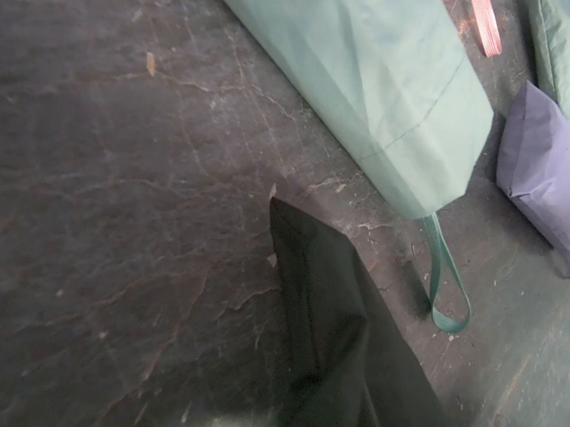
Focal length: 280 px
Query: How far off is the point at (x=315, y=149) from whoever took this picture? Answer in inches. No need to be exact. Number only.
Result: 5
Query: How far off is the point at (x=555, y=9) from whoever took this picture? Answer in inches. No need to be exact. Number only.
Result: 7
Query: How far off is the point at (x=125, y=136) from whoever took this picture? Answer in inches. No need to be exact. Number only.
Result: 4
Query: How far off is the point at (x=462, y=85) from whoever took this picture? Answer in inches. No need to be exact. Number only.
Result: 4
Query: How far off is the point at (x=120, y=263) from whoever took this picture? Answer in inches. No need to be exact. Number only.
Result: 4
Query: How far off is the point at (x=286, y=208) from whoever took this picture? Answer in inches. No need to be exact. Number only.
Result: 4
